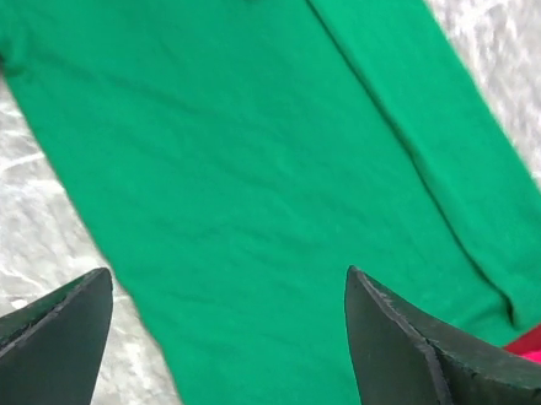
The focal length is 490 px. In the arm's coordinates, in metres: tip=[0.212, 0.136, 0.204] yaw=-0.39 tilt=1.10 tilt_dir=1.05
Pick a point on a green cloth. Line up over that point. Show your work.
Green cloth: pixel (256, 114)
Where the gripper would land: (168, 305)
Offset right in the image ≈ 0.064 m
Offset up in the image ≈ 0.150 m
Image right, in the arm's axes = (cos(yaw), sin(yaw)) = (cos(-0.39), sin(-0.39)) = (0.925, -0.380)
Image up, in the arm's axes = (-sin(yaw), cos(yaw)) = (0.380, 0.925)
Move = offset right × image right + offset up × image up = 0.064 × (0.925, -0.380) + 0.150 × (0.380, 0.925) = (0.116, 0.114) m
New position = tip + move = (0.212, 0.136) + (0.116, 0.114) = (0.328, 0.250) m
Distance to move = √(0.116² + 0.114²) = 0.163 m
Already lined up (within 0.02 m)? 0.163 ≥ 0.02, so no
